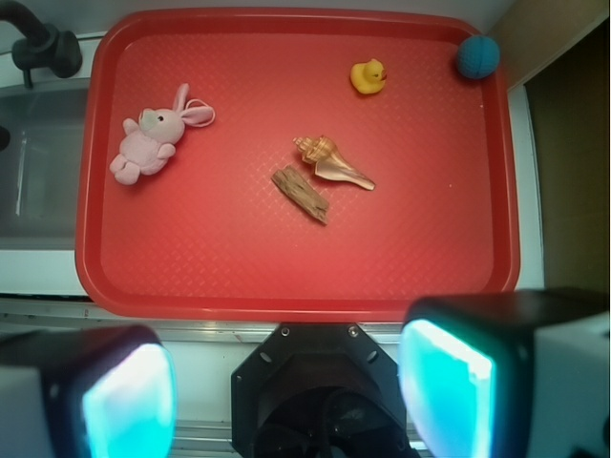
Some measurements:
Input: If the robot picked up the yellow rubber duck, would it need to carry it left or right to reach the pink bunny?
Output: left
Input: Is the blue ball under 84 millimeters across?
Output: Yes.
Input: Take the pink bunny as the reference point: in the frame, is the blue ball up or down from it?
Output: up
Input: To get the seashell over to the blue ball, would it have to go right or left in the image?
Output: right
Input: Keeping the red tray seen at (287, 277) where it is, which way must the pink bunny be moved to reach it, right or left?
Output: right
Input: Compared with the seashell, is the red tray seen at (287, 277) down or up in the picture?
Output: down
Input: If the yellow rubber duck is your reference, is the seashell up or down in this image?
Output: down
